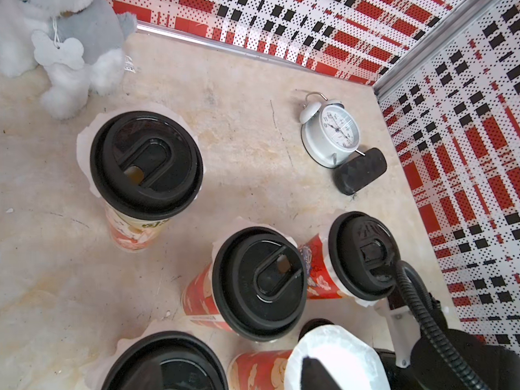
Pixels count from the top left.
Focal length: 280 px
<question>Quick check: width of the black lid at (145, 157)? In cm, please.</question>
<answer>8.7 cm.</answer>
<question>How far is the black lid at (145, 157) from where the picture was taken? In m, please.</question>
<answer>0.214 m.</answer>
